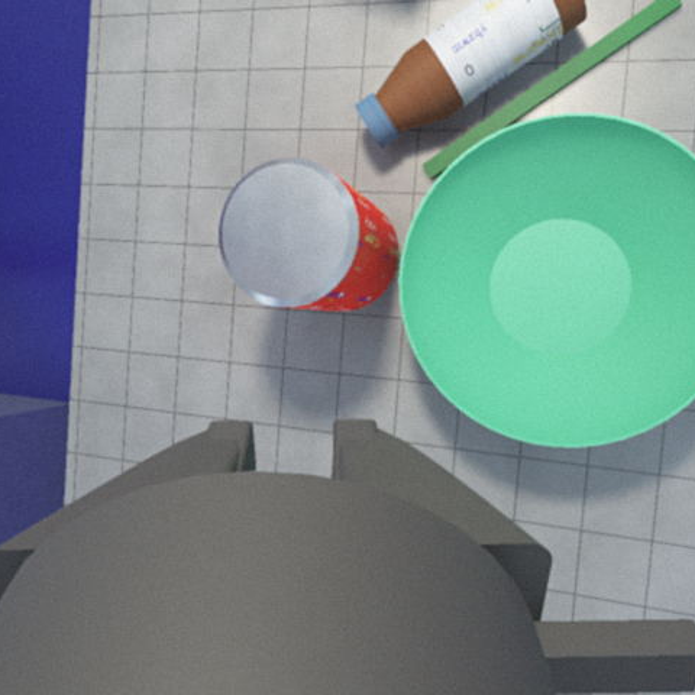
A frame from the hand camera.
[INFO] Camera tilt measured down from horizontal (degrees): 74
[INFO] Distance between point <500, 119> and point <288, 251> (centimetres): 16.7
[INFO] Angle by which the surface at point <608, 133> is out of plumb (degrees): 31
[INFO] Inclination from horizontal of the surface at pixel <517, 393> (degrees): 47
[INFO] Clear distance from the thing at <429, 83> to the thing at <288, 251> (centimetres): 3.1
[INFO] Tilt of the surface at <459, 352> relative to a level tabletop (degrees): 47
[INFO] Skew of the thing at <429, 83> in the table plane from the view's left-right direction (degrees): 32
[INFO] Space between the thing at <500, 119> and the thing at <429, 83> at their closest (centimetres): 1.4
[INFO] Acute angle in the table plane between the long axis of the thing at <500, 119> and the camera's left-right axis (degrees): 32
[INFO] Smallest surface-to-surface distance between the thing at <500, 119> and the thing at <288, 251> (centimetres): 3.5
